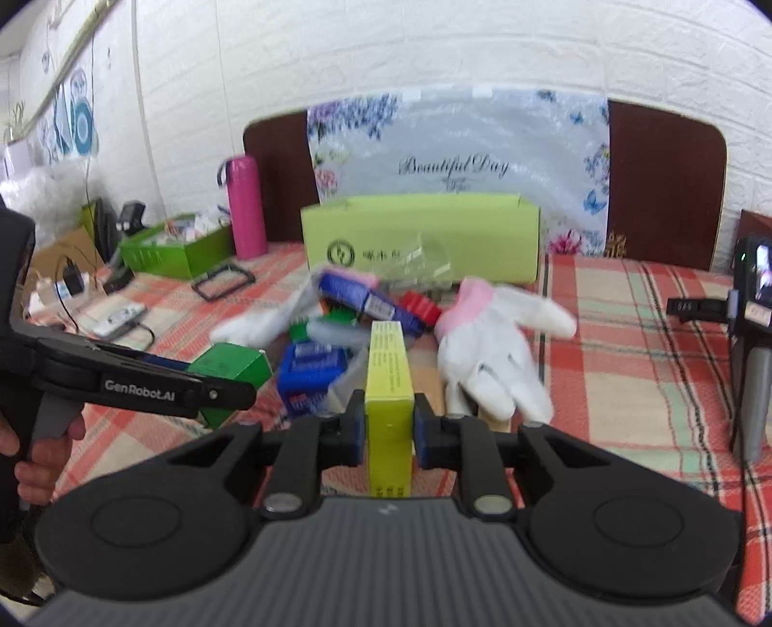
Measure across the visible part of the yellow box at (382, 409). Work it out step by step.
Real size ≈ 1.5 cm
Opposite edges: (365, 409), (413, 409)
Apparent size = 413 − 365 = 48 px
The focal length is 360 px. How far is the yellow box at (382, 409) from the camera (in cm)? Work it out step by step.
Distance = focal length × real size ÷ apparent size = 360 × 1.5 ÷ 48 = 11.2 cm
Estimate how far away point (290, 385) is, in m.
0.252
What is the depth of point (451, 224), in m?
0.386
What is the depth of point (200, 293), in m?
0.516
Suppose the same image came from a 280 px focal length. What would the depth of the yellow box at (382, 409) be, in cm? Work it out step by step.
Distance = focal length × real size ÷ apparent size = 280 × 1.5 ÷ 48 = 8.8 cm
